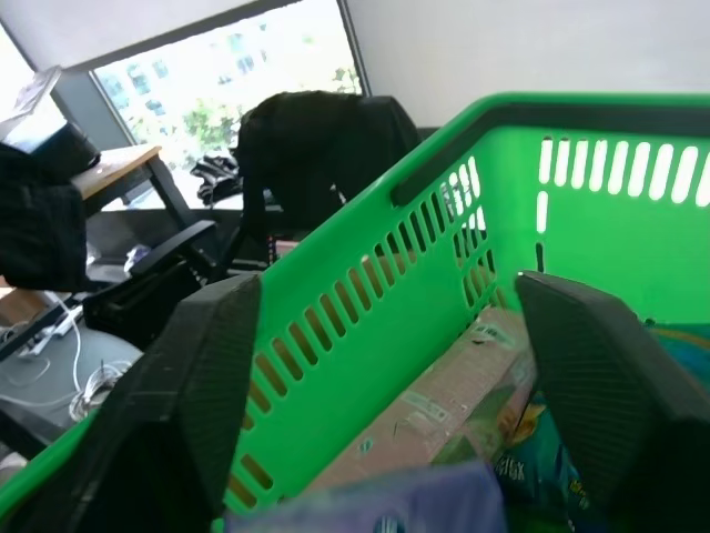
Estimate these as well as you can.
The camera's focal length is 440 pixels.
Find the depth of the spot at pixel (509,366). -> The estimated depth of the spot at pixel (509,366) from the camera is 28.3 centimetres.
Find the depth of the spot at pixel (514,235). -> The estimated depth of the spot at pixel (514,235) from the camera is 34.5 centimetres.
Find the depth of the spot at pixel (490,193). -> The estimated depth of the spot at pixel (490,193) from the camera is 32.7 centimetres.
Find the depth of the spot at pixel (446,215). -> The estimated depth of the spot at pixel (446,215) from the camera is 30.9 centimetres.
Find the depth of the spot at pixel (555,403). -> The estimated depth of the spot at pixel (555,403) from the camera is 8.8 centimetres.
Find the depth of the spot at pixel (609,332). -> The estimated depth of the spot at pixel (609,332) from the camera is 7.3 centimetres.
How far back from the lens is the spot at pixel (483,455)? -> The picture puts the spot at pixel (483,455) at a depth of 24.4 centimetres.
